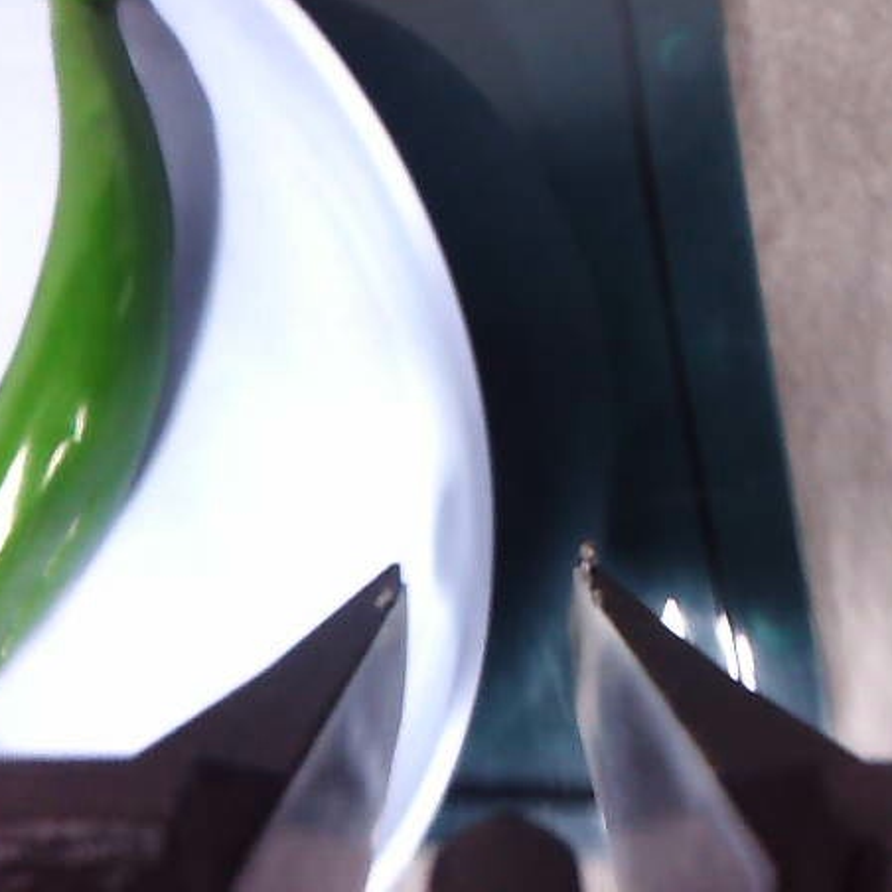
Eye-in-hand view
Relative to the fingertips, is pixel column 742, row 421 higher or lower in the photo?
Higher
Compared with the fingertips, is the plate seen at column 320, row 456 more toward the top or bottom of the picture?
Top
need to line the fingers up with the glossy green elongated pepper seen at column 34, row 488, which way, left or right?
Left
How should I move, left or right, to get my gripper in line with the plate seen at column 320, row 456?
Left
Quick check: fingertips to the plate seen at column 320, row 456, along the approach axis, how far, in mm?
Approx. 27 mm
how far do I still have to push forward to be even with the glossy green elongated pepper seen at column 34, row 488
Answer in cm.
Approx. 1.9 cm
